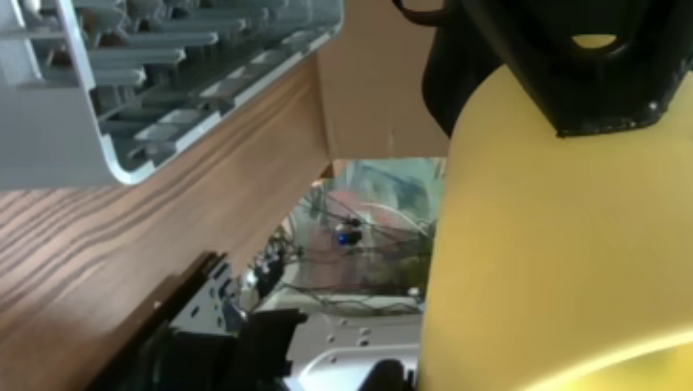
Pixel (190, 160) appears at a camera distance of 66.5 cm.
Pixel (175, 315) appears at a camera distance of 62.2 cm.
Pixel (613, 298) appears at a camera distance of 6.3 cm.
Pixel (177, 355) appears at a camera distance of 57.3 cm.
Pixel (378, 271) appears at a camera distance of 306.9 cm.
